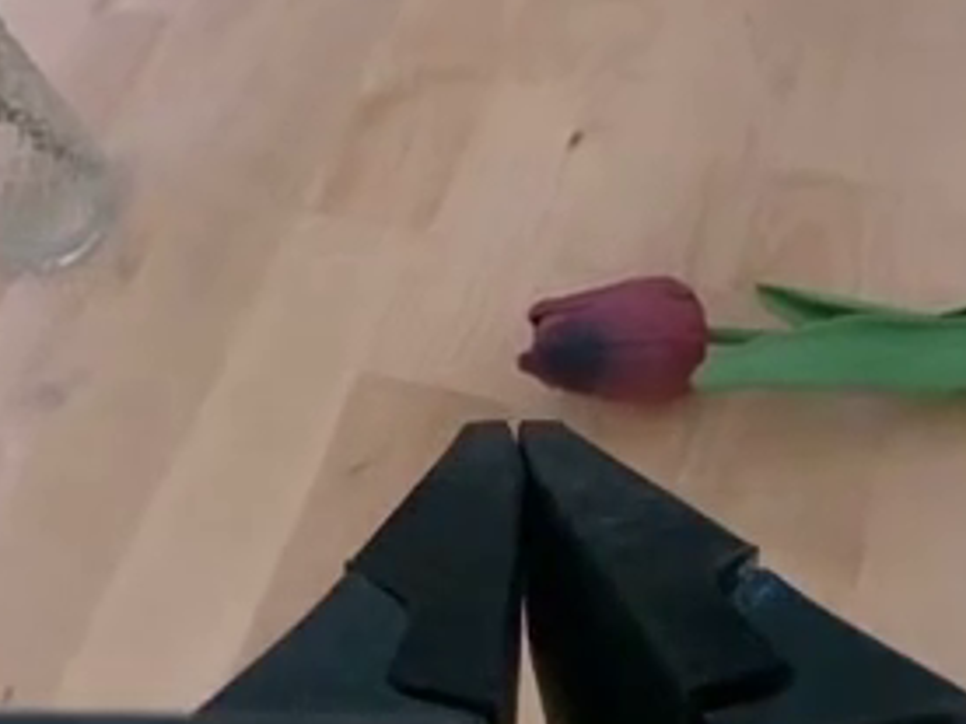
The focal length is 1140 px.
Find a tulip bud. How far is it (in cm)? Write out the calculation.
Position in the image: (617, 351)
Edge pixels: (533, 339), (705, 339)
Size in pixels = 705 − 533 = 172 px
Real size ≈ 4.2 cm
Depth = focal length × real size ÷ size in pixels = 1140 × 4.2 ÷ 172 = 27.8 cm
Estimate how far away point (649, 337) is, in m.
0.278
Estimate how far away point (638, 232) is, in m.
0.332
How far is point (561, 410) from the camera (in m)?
0.308
